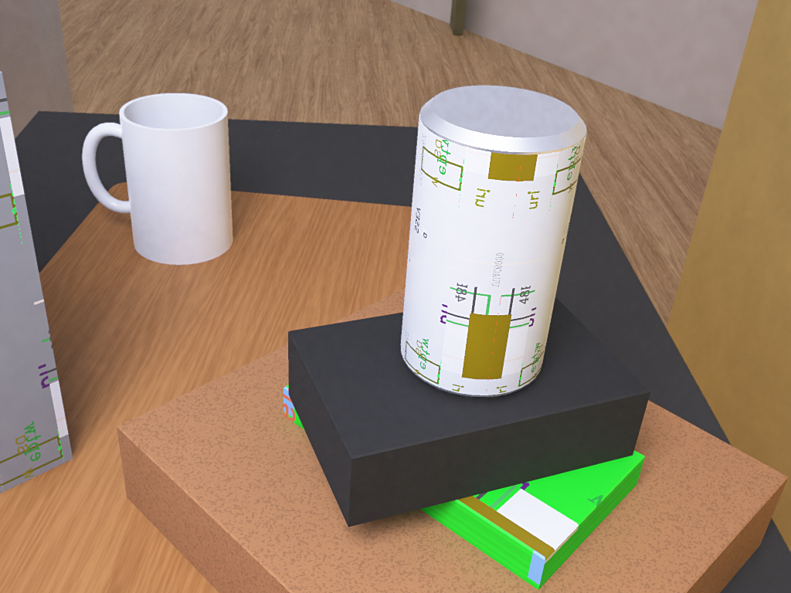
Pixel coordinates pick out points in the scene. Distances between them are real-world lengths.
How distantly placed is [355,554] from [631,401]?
14.1 centimetres

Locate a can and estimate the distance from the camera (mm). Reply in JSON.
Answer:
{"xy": [487, 236], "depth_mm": 332}

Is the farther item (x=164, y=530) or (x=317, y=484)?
(x=164, y=530)

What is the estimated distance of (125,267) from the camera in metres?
0.668

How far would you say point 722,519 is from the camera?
0.410 m

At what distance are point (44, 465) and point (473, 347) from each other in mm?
264

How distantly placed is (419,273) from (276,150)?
1.824ft

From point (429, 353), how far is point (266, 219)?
16.18 inches

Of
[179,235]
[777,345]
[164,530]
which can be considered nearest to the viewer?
[164,530]

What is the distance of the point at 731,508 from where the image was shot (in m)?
0.416

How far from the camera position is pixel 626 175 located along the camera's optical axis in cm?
244.6

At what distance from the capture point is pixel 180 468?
1.363 ft

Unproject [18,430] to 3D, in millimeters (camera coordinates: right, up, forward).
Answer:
(-199, -71, 453)

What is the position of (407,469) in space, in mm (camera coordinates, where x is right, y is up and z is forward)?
(5, -72, 358)

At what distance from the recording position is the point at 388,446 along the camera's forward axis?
0.349 metres

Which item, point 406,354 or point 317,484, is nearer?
point 406,354

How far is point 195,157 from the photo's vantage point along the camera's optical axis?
63.4cm

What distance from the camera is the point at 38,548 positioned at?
17.07 inches
